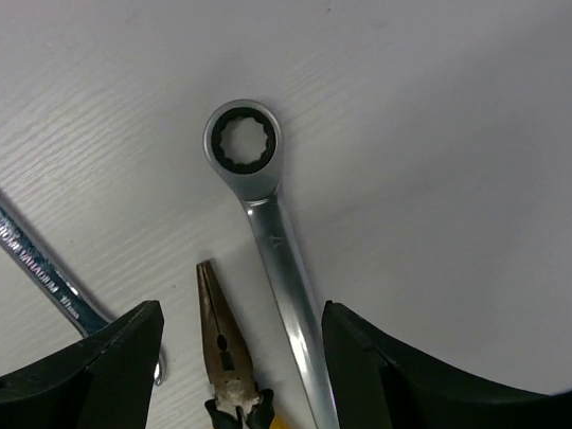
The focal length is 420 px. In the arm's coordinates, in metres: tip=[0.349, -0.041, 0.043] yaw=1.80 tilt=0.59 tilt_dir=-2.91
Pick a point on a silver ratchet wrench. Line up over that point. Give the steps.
Silver ratchet wrench: at (254, 182)
Going straight down, the gripper lands at: (241, 275)
Error right in the image ≈ 0.006 m
Error up in the image ≈ 0.042 m
Image right, in the arm's axes = (cos(yaw), sin(yaw)) = (cos(1.80), sin(1.80)) = (-0.227, 0.974)
Image up, in the arm's axes = (-sin(yaw), cos(yaw)) = (-0.974, -0.227)
Move = error right × image right + error up × image up = 0.006 × (-0.227, 0.974) + 0.042 × (-0.974, -0.227) = (-0.042, -0.004) m
Target = tip + move = (0.349, -0.041) + (-0.042, -0.004) = (0.307, -0.045) m
Distance to move = √((-0.042)² + (-0.004)²) = 0.042 m
Already lined up (within 0.02 m)? 0.042 ≥ 0.02, so no
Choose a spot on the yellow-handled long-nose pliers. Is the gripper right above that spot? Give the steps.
Yellow-handled long-nose pliers: at (239, 403)
Going straight down, the gripper lands at: (241, 275)
Error right in the image ≈ -0.001 m
Error up in the image ≈ -0.059 m
Image right, in the arm's axes = (cos(yaw), sin(yaw)) = (cos(1.80), sin(1.80)) = (-0.227, 0.974)
Image up, in the arm's axes = (-sin(yaw), cos(yaw)) = (-0.974, -0.227)
Move = error right × image right + error up × image up = -0.001 × (-0.227, 0.974) + (-0.059) × (-0.974, -0.227) = (0.058, 0.012) m
Target = tip + move = (0.349, -0.041) + (0.058, 0.012) = (0.407, -0.029) m
Distance to move = √(0.058² + 0.012²) = 0.059 m
Lined up (within 0.02 m)? 0.059 ≥ 0.02, so no
